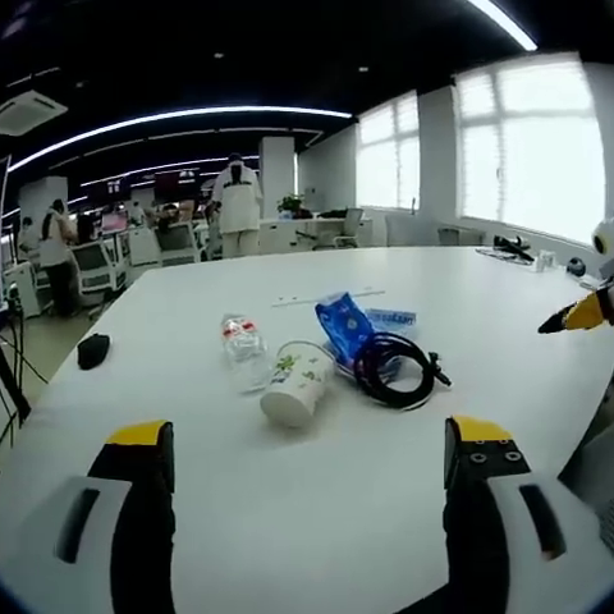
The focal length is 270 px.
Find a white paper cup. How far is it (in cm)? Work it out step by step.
Position in the image: (305, 367)
Edge pixels: (272, 375), (322, 393)
Span in the image = sqrt((322 - 272)^2 + (393 - 375)^2) = 53 px
Real span: about 5.6 cm
Distance from the camera = focal length * real span / span in the image = 270 * 5.6 / 53 = 28.5 cm
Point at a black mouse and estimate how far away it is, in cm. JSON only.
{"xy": [91, 348], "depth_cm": 35.7}
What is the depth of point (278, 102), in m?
3.647
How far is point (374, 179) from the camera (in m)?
4.158
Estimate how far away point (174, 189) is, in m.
2.788
